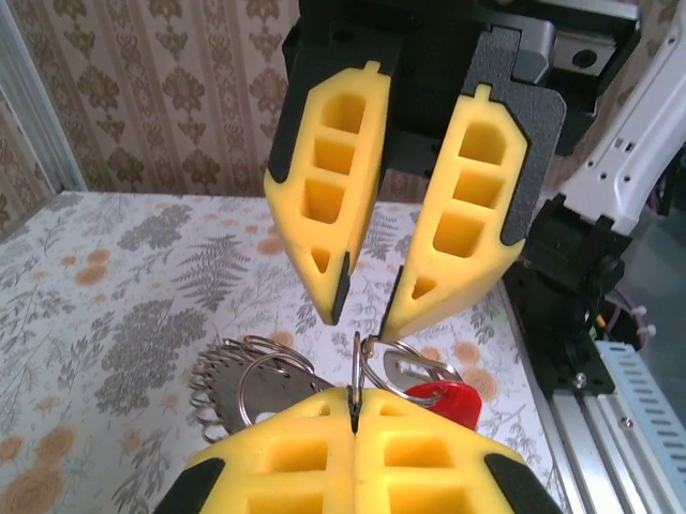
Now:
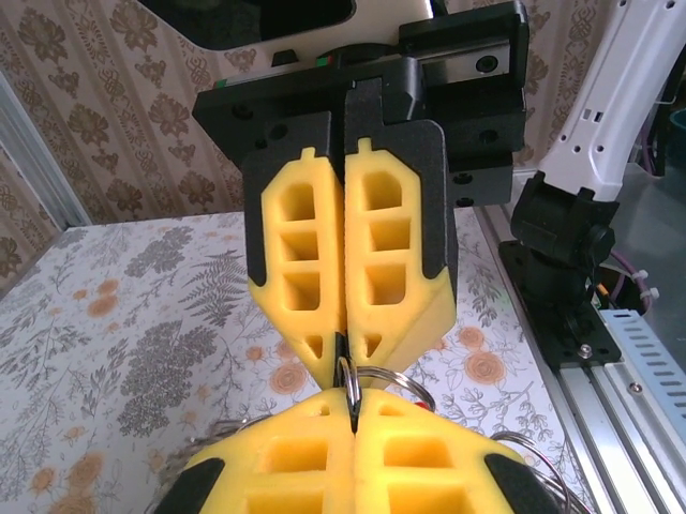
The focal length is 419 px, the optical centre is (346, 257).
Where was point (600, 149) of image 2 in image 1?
[627, 179]
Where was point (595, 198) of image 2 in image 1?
[613, 228]
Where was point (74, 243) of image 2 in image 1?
[68, 208]
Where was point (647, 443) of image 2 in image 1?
[635, 480]
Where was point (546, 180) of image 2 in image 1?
[565, 203]
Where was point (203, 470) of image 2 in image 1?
on the gripper
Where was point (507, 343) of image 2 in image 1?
[502, 363]
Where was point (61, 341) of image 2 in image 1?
[44, 306]
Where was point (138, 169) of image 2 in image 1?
[144, 141]
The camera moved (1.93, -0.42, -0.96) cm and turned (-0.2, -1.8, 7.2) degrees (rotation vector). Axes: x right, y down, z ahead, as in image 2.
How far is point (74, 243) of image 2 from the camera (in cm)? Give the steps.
Same point in image 1: (68, 208)
Lens distortion: small
Corrected for the turn = (68, 208) rotated by (0.2, 1.8, -7.2) degrees = (83, 241)
Parallax in x = 83 - 74 = 9 px, too small to triangulate
Estimated depth: about 70.3 cm
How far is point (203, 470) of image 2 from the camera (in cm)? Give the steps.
Same point in image 1: it moves with the camera, so can't triangulate
Estimated depth: about 6.1 cm
